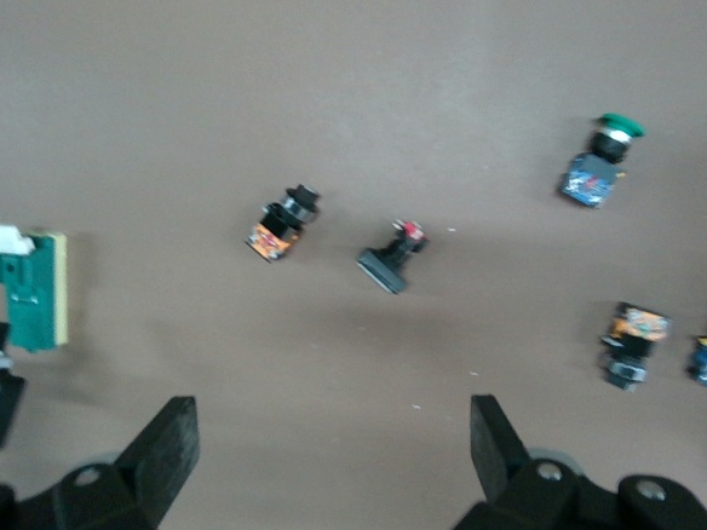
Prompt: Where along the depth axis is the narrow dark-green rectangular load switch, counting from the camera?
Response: Roughly 45.4 cm.

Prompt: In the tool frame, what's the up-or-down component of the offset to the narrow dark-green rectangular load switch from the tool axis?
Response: Up: 0.5 cm.

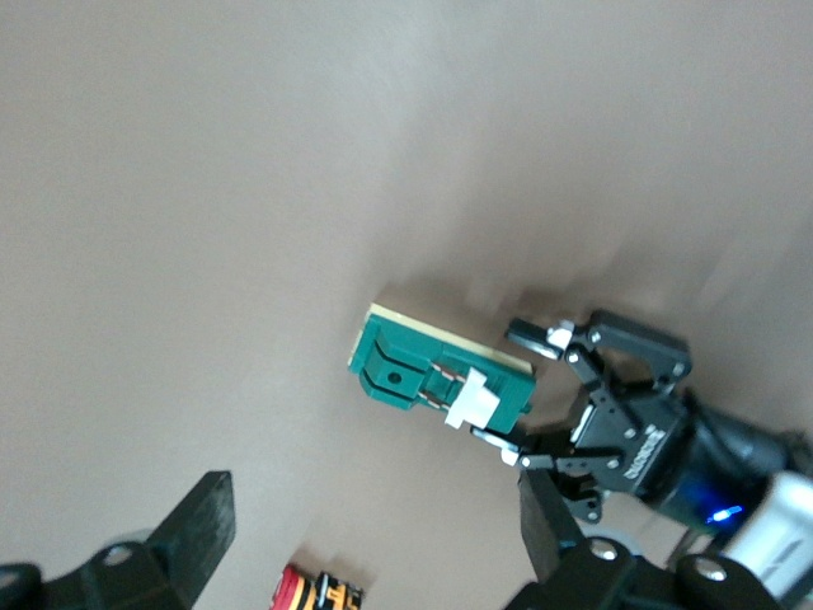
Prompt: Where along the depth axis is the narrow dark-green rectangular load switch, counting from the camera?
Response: Roughly 29.5 cm.

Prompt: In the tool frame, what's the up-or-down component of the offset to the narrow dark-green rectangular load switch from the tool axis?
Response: Up: 1.1 cm.

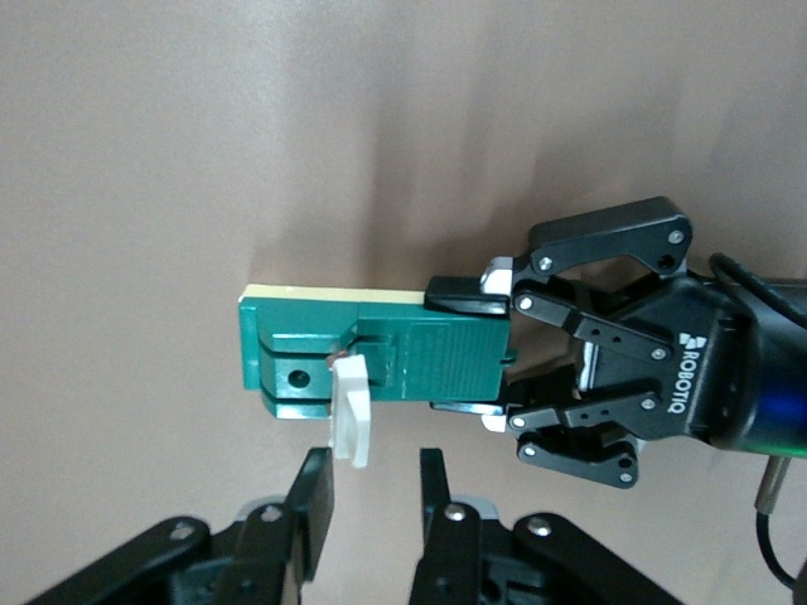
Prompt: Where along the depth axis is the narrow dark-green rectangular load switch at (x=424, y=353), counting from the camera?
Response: Roughly 21.5 cm.

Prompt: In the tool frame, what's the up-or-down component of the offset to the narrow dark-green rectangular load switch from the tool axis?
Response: Up: 3.2 cm.

